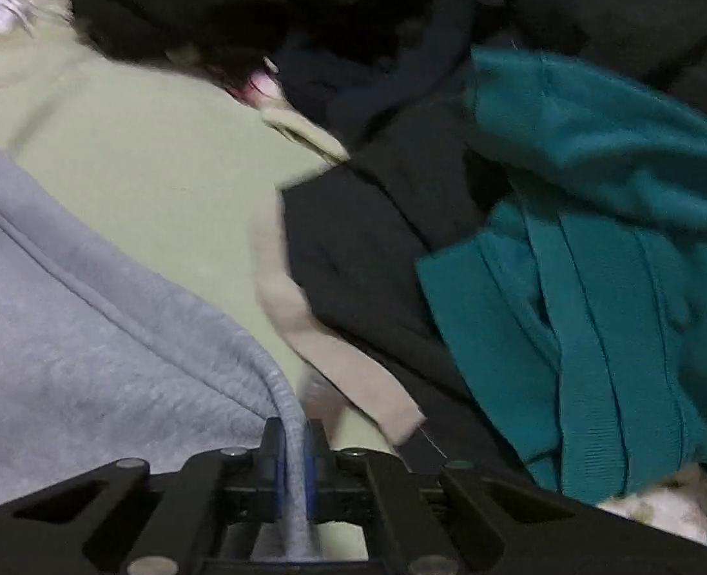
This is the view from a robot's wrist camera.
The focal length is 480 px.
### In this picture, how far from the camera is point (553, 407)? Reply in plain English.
From the lens, point (553, 407) is about 0.221 meters away.

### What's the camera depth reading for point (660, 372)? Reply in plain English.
Looking through the camera, point (660, 372) is about 0.211 meters away.

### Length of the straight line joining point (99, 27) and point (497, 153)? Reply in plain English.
A string stretched from point (99, 27) to point (497, 153) would measure 0.453 meters.

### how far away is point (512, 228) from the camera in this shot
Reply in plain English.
Seen from the camera, point (512, 228) lies at a depth of 0.265 meters.

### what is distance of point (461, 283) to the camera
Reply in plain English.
The depth at point (461, 283) is 0.256 meters.

